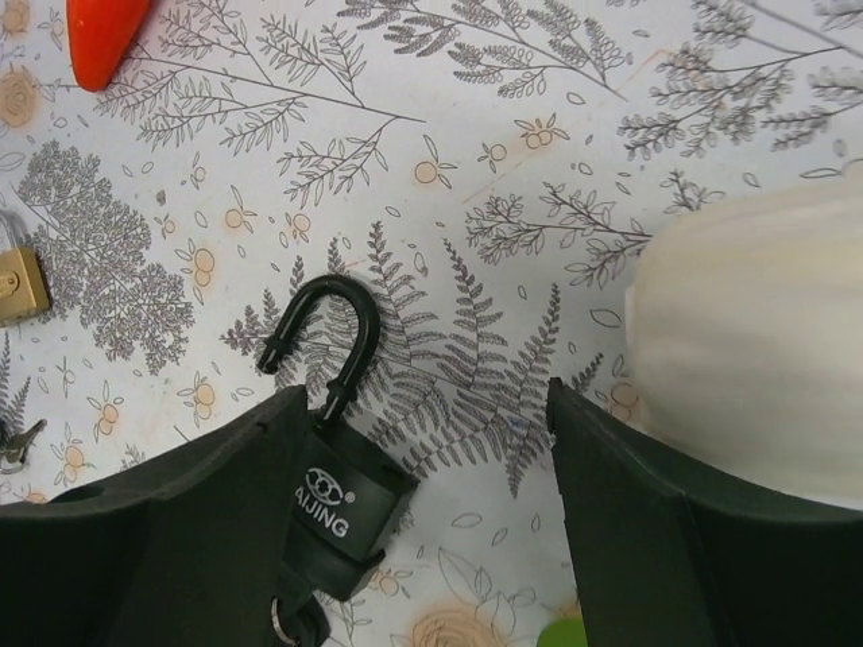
the small brass padlock at <22, 283> depth along approach from the fingertips (millimetres): 100
the black KAIJING padlock at <355, 492> lateral side relative to the gripper: left
the small brass padlock at <22, 283> left or right of hand: left
